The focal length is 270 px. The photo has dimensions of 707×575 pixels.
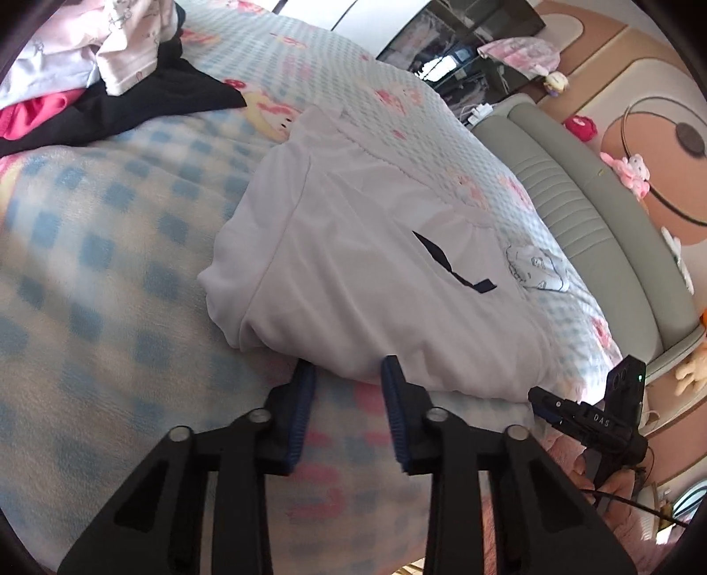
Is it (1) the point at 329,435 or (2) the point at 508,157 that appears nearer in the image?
(1) the point at 329,435

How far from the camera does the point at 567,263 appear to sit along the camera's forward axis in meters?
0.63

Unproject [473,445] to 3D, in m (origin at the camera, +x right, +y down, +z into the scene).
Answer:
(0.036, 0.043, 0.062)

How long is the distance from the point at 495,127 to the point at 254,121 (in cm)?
147.8

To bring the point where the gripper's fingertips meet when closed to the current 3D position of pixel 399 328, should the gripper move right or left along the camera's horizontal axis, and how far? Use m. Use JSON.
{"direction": "right", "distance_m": 0.026}

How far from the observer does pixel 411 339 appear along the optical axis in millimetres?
134

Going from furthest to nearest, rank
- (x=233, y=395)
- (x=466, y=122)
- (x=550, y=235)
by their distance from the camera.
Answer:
(x=466, y=122) > (x=550, y=235) > (x=233, y=395)

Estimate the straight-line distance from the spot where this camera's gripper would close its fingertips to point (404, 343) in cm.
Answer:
3.1

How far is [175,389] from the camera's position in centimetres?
8.1

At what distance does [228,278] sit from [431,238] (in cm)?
21.1

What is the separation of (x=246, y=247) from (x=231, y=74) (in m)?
0.32

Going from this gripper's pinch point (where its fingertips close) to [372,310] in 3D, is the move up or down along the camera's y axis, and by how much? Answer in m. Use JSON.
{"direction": "up", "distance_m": 0.027}

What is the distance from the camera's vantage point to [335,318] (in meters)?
0.11

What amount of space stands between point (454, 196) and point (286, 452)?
51.9 centimetres

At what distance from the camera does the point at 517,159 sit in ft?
3.20

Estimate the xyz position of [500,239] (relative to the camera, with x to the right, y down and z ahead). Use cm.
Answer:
(34.7, -12.1, 53.3)

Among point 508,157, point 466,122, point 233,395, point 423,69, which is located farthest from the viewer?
point 423,69

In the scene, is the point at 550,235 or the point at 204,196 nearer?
the point at 204,196

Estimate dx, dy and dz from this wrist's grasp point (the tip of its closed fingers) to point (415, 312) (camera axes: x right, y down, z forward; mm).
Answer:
(36, -25, 8)

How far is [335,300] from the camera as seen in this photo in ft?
0.36

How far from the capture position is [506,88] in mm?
1517

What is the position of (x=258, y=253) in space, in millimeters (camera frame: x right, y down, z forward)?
(-34, -16, 101)

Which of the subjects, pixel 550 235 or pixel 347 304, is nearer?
pixel 347 304

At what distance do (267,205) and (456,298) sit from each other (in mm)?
150

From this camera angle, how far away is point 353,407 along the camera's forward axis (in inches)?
4.76

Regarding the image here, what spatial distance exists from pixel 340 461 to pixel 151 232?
0.419 feet

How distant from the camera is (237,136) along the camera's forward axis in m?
0.18
